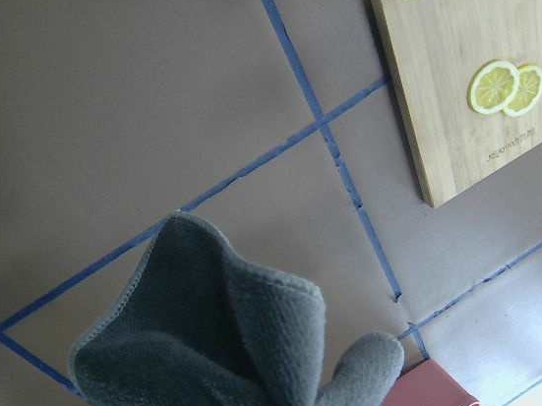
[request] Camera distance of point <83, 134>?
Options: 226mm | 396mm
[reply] 396mm
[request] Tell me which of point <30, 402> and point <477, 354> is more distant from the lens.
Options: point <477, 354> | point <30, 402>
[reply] point <477, 354>
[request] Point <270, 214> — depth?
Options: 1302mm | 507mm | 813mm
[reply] 507mm
